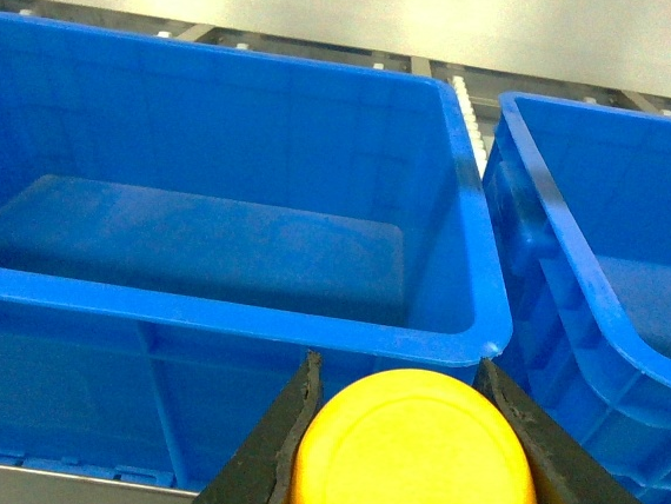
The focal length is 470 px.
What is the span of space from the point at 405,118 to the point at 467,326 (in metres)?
0.287

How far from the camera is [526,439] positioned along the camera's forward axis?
0.073 meters

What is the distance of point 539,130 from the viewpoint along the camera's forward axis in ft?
1.415

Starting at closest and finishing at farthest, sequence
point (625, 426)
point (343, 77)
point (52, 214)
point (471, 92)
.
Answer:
point (625, 426) < point (343, 77) < point (52, 214) < point (471, 92)

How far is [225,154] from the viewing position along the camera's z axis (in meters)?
0.485

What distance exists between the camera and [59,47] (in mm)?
438

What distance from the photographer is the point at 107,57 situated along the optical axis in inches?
17.19

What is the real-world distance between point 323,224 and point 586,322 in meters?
0.328

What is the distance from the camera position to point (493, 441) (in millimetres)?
71

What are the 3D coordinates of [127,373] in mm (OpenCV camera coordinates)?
(-88, 52, 203)

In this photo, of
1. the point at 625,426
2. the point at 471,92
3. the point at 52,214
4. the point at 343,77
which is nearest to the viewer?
the point at 625,426

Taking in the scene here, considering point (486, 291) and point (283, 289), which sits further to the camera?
point (283, 289)

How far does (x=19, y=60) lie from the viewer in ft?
1.474

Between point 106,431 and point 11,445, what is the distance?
71mm

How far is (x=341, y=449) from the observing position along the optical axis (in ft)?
0.227

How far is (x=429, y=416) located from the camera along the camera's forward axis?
7.2 centimetres

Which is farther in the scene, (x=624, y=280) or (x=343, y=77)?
(x=624, y=280)

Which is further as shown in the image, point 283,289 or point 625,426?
point 283,289

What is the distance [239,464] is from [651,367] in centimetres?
17.3

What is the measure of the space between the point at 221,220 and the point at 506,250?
0.970 feet

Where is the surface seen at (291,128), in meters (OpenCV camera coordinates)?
(-0.041, -0.116, 0.458)

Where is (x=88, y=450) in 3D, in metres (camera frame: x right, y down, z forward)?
(-0.136, 0.110, 0.264)
